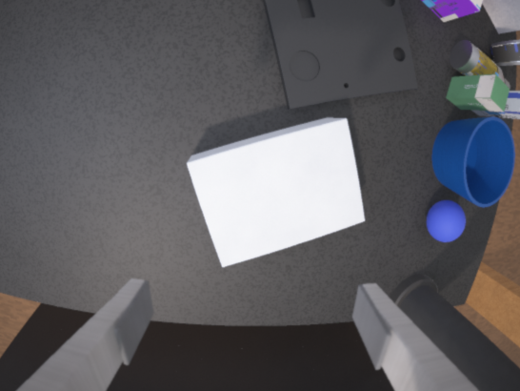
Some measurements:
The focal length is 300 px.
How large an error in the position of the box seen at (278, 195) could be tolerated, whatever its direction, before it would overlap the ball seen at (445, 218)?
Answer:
4.8 in.
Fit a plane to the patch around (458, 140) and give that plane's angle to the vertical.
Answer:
7 degrees.
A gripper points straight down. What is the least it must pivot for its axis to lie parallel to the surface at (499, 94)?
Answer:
90 degrees.
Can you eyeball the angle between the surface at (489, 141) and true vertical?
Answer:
8 degrees.
